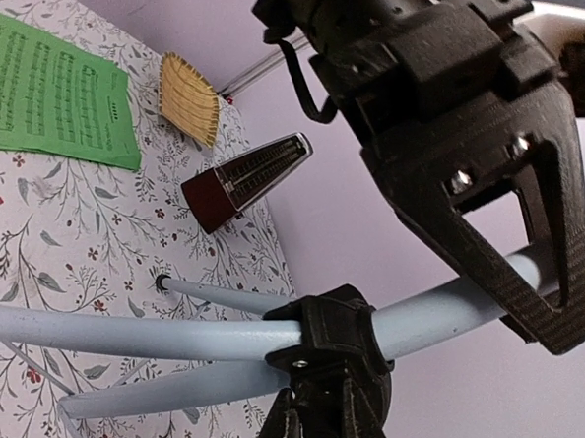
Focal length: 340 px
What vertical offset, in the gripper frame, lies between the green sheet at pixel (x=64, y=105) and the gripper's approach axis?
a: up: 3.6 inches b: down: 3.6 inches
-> a
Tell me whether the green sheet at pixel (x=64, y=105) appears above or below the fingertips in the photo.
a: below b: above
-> b
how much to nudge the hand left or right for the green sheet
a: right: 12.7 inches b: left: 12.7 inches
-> b
